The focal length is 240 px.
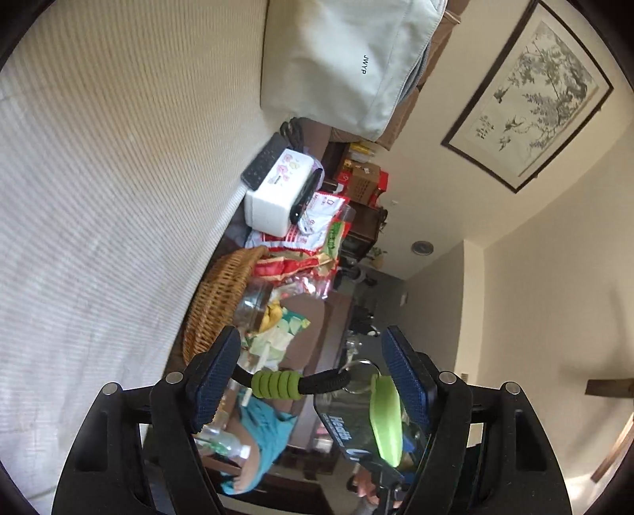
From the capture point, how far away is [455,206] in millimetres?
2315

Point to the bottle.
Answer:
(357,428)

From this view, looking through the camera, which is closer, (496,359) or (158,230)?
(158,230)

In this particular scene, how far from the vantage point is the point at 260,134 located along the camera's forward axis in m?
0.396

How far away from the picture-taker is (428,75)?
1114 mm

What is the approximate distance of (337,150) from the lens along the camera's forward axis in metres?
1.656

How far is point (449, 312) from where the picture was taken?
8.517ft

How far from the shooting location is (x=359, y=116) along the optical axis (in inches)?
13.59

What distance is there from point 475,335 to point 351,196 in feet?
6.889

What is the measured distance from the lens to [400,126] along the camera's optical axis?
1.506 metres

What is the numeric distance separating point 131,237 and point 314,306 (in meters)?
1.762

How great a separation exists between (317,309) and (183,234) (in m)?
1.687

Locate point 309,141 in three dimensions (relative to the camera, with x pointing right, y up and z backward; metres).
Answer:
(-0.014, 0.665, -1.220)

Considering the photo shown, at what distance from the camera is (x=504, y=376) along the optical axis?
169.0cm

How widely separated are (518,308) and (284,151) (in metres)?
2.713

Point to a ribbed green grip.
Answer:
(277,382)

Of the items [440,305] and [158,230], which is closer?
[158,230]

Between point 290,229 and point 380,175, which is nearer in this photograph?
point 290,229

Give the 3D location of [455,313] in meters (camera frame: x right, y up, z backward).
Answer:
(1.683, -0.591, -2.460)
